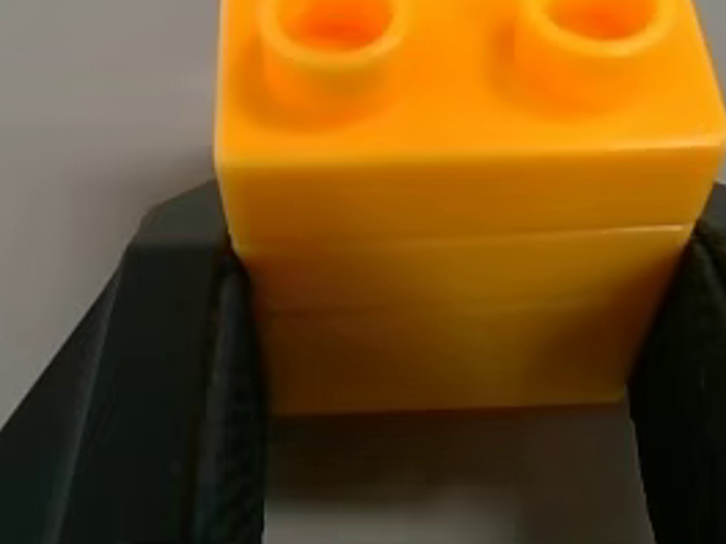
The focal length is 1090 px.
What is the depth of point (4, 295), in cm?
9.5
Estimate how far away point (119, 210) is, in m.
0.10
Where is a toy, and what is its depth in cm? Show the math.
Location: (477, 125)
Endpoints: (219, 112), (716, 92)
Apparent size = √((716 - 219)² + (112 - 92)²) = 497 px
Real size ≈ 3.3 cm
Distance = focal length × real size / apparent size = 1090 × 3.3 / 497 = 7.2 cm
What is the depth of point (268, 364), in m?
0.09
